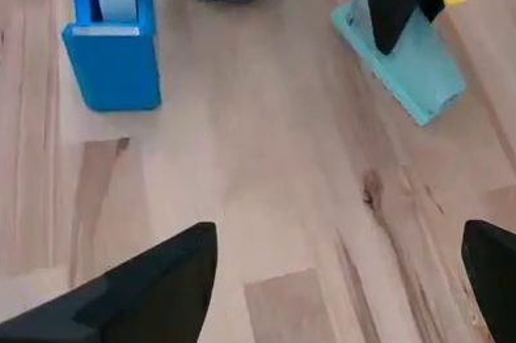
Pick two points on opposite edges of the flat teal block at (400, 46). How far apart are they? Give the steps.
True size: about 5.5 cm
Edges: (372, 71), (428, 22)
Apparent size = sqrt((428 - 372)^2 + (71 - 22)^2) = 74 px
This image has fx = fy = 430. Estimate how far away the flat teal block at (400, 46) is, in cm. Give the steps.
Depth = focal length * true size / apparent size = 430 * 5.5 / 74 = 32.0 cm
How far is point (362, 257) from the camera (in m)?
0.264
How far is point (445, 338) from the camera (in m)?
0.253
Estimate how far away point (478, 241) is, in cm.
10.0
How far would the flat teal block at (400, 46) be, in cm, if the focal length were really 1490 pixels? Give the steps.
Depth = focal length * true size / apparent size = 1490 * 5.5 / 74 = 110.7 cm
